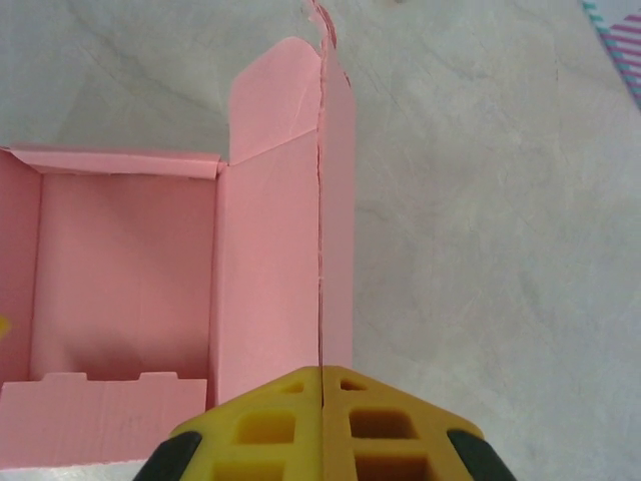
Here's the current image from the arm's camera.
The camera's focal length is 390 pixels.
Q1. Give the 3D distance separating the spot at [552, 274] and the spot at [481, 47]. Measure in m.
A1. Around 0.187 m.

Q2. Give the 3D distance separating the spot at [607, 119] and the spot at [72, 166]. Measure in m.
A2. Around 0.405 m.

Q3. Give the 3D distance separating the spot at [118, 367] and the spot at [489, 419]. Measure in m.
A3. Around 0.258 m.

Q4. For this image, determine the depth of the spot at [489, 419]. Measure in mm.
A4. Around 288 mm.

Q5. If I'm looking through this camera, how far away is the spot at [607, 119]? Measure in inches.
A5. Around 13.0 in.

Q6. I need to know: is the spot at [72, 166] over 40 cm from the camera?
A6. Nope.

